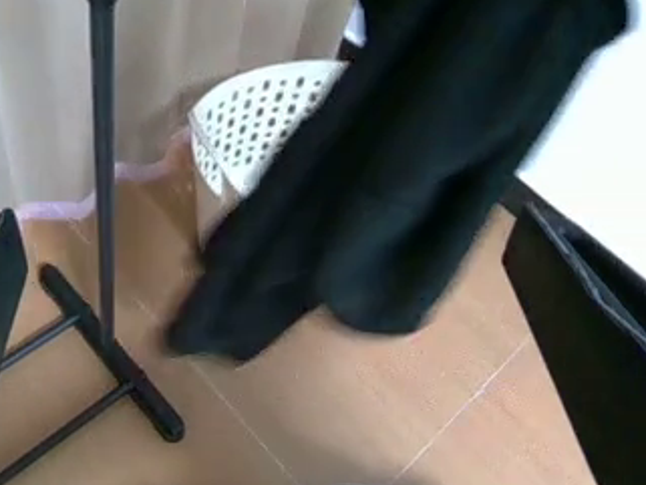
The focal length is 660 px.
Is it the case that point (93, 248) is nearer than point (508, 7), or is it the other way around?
point (508, 7)

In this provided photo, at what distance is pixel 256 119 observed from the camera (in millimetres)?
1258

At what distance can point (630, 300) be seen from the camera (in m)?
0.167

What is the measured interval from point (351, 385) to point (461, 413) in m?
0.218

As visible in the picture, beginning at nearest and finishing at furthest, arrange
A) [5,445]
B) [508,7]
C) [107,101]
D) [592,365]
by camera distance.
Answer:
1. [592,365]
2. [508,7]
3. [107,101]
4. [5,445]

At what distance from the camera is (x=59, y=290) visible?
1.172 metres

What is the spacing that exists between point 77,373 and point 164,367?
155 millimetres

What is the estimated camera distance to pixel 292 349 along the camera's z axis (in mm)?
1274

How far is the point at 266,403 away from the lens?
3.935 ft

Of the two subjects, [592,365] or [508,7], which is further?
[508,7]

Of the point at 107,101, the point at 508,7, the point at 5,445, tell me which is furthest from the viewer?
the point at 5,445

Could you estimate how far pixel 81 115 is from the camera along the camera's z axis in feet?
3.513

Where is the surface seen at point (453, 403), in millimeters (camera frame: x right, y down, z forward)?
(242, 307, 1308)

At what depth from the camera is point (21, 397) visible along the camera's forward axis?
3.518 ft

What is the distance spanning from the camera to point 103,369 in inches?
44.97

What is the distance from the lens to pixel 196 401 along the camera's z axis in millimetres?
1161

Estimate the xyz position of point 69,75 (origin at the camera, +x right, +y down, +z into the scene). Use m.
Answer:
(-0.392, -0.259, 0.977)

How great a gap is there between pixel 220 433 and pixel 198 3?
2.407 ft

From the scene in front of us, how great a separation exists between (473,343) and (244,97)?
676 millimetres

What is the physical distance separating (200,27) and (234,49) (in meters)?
0.137

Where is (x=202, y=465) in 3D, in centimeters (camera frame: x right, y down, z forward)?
(-20.8, 38.0, 110.0)

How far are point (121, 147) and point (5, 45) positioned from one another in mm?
411
